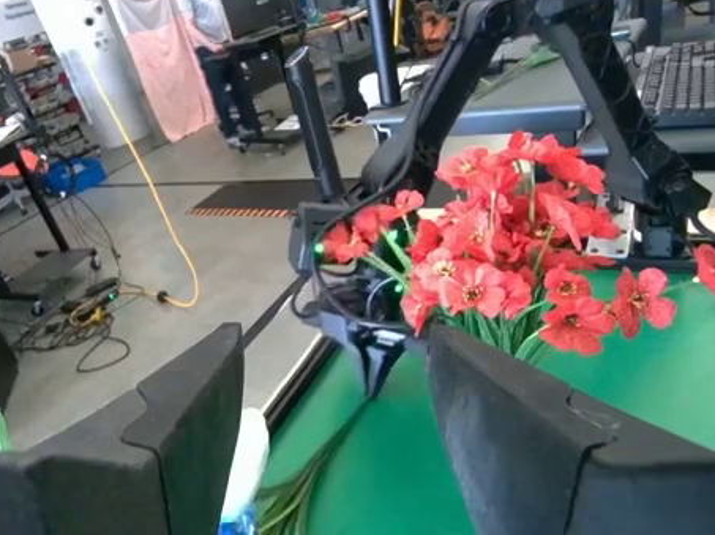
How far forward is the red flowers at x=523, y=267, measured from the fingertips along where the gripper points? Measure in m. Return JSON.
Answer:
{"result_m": 0.184}
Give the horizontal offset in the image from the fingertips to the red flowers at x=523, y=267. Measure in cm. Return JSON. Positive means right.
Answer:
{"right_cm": 12.6}
